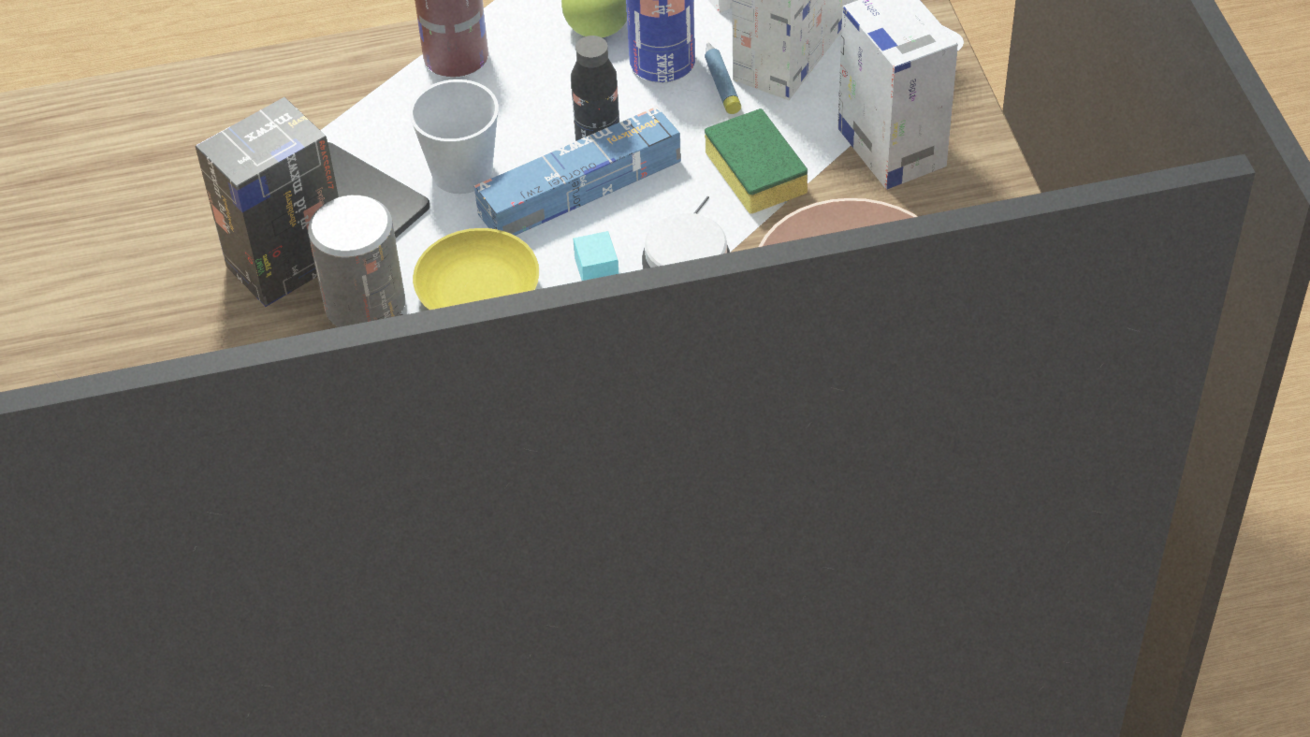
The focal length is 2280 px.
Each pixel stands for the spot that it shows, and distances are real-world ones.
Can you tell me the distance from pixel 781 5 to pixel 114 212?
664mm

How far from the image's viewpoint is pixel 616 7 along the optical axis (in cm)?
227.1

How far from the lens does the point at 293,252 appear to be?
207.2 centimetres

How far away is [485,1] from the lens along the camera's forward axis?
143.67 inches

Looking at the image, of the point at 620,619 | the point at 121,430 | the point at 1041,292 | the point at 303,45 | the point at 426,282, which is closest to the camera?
the point at 121,430

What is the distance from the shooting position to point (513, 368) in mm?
1650

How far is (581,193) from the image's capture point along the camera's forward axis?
2.15m

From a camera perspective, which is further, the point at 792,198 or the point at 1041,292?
the point at 792,198

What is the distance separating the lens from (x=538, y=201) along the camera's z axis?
2.12 meters

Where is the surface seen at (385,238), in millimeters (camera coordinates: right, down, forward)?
(-236, -113, 1997)

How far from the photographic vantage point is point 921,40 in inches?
81.26

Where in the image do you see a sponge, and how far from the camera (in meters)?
[756,161], 2.148 meters

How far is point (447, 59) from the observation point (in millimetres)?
2258

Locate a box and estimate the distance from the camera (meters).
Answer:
[896, 88], 2.065 meters

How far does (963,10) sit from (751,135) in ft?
4.99

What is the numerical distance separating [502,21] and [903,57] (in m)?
0.48

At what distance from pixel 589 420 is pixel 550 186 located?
462 millimetres

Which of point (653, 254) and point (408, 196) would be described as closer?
point (653, 254)

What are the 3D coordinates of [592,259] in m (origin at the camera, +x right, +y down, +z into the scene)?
(-0.057, -0.099, 2.079)
